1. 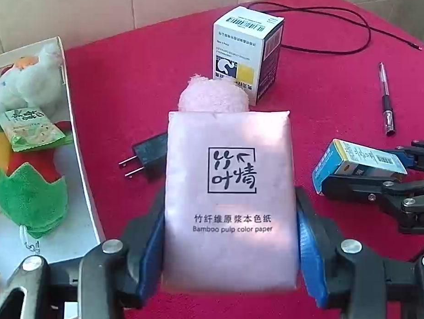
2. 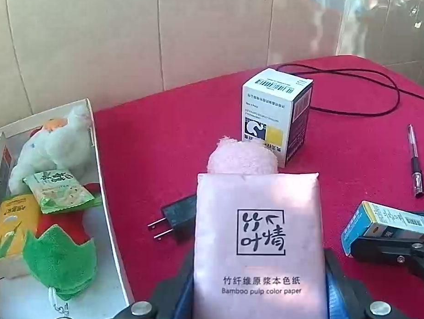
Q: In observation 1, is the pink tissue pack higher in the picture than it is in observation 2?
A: yes
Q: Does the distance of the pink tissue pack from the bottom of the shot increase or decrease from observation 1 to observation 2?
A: decrease
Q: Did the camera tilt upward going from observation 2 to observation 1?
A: no
